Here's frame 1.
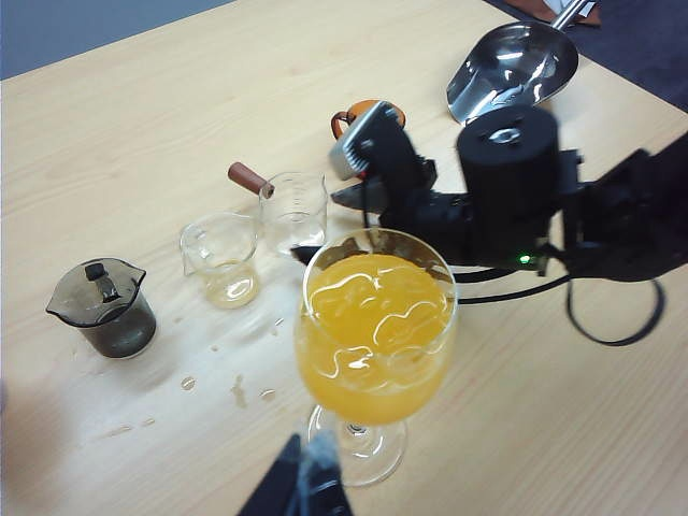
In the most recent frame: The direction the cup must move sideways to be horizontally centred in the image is right.
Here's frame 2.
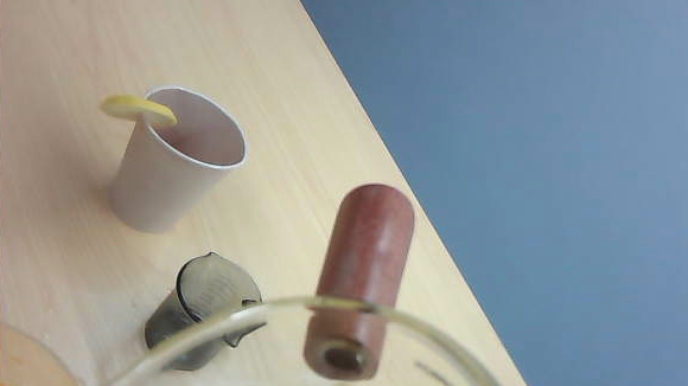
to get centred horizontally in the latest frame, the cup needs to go right.
